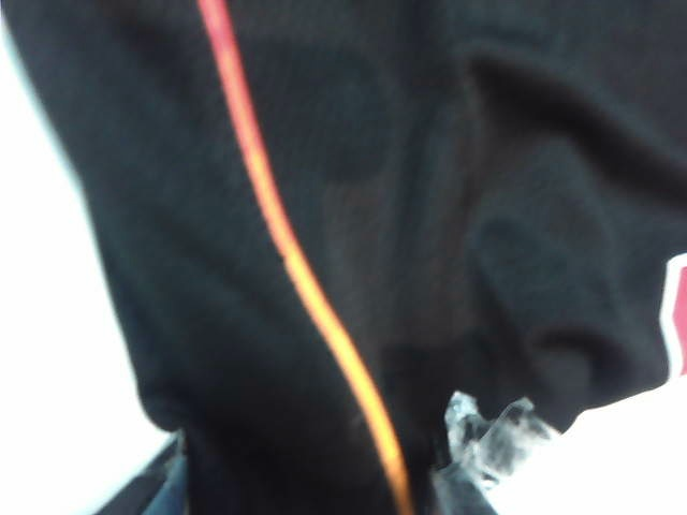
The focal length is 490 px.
From the surface at 549,256 to the jersey at 194,269 it is 8 cm.
By my estimate, the surface at 549,256 is 12 cm from the camera.
The range from the camera to the surface at 643,314 is 13 cm.
